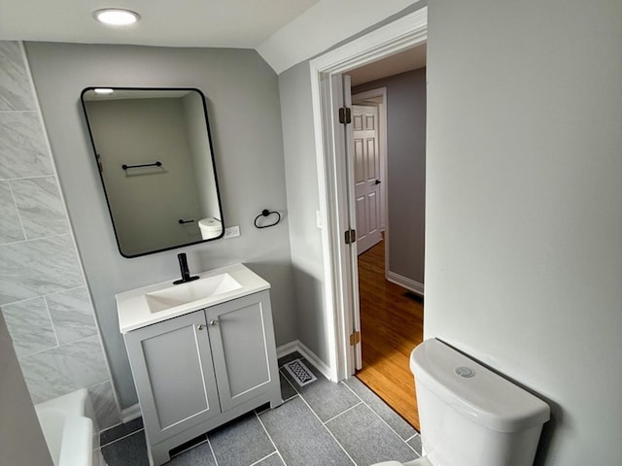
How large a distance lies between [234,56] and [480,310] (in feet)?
6.21

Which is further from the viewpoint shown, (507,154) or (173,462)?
(173,462)

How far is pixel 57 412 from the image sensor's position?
1.67 metres

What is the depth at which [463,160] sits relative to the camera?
1049mm

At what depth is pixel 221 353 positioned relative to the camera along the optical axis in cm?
182

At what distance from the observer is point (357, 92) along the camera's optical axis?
3.62m

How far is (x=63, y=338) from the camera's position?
5.98 feet

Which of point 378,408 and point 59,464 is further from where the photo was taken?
point 378,408

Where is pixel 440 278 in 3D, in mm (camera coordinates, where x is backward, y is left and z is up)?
(-1207, -467, -163)

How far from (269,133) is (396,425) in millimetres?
1914

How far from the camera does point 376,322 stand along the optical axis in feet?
9.74

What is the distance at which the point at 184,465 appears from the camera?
1.75 meters

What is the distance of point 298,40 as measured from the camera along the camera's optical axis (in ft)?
5.67

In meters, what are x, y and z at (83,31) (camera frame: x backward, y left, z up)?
(-1.49, 1.01, 0.89)

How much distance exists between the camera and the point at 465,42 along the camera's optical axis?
38.7 inches

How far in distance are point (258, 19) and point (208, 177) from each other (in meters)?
0.90

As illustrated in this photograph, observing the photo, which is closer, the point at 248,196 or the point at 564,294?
the point at 564,294

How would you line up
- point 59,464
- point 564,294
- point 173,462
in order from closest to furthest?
point 564,294 < point 59,464 < point 173,462

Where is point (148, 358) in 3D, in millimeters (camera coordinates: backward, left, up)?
(-1633, 792, -612)

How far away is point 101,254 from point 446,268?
176 centimetres

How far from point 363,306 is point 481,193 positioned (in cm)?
241

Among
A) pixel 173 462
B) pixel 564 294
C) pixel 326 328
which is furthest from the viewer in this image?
pixel 326 328

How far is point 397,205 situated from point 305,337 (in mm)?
1664
